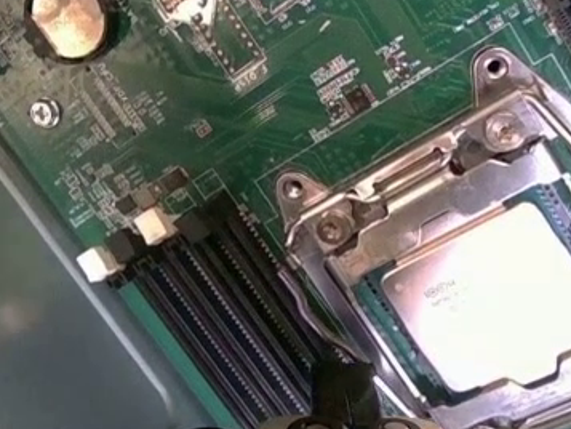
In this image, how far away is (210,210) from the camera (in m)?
0.153

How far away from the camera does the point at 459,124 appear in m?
0.141

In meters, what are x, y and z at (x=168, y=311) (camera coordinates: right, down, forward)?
(-0.032, 0.027, 0.176)

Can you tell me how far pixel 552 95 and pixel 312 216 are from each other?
6.2 cm

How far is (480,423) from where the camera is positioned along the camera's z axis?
0.539ft

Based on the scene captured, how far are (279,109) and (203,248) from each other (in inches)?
1.66

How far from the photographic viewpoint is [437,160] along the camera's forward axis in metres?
0.143

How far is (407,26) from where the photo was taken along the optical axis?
0.463 ft

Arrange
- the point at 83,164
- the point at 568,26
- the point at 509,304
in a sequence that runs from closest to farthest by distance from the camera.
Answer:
the point at 568,26
the point at 509,304
the point at 83,164

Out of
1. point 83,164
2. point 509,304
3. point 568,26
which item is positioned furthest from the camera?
point 83,164

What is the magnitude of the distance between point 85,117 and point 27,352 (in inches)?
2.41

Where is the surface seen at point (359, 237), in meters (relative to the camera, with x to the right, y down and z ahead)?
(0.018, 0.006, 0.153)

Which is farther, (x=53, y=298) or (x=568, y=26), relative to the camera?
(x=53, y=298)

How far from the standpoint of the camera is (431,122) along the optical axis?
0.484ft

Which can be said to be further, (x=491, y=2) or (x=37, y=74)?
(x=37, y=74)

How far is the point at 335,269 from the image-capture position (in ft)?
0.518

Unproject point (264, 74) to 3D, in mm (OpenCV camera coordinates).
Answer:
(-5, -34, 152)

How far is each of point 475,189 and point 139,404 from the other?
0.348 ft

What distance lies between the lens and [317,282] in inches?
6.48

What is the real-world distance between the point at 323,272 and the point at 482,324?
0.134 feet

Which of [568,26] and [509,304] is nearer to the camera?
[568,26]

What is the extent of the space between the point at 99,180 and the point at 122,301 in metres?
0.036

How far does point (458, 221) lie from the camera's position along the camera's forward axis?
147 millimetres
